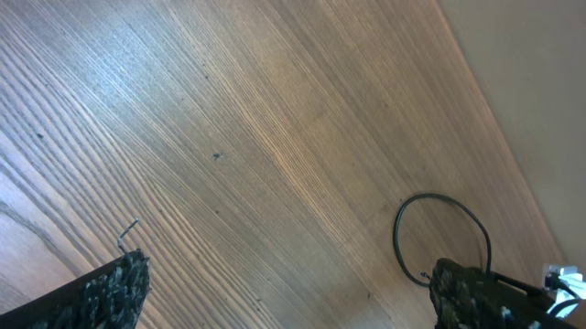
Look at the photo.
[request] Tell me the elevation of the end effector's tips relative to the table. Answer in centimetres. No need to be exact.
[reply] 27 cm
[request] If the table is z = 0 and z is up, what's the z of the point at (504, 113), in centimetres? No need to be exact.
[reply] 2 cm
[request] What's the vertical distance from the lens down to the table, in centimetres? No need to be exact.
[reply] 35 cm
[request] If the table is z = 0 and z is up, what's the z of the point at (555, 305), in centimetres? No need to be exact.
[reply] 11 cm
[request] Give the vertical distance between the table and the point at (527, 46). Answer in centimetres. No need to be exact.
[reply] 9 cm
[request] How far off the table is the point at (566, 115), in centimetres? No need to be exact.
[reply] 10 cm
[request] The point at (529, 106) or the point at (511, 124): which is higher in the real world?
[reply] the point at (529, 106)
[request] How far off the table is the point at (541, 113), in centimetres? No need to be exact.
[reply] 7 cm
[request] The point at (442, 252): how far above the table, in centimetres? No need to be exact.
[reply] 0 cm
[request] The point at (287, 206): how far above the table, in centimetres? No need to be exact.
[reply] 0 cm
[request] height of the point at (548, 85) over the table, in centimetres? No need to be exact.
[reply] 9 cm
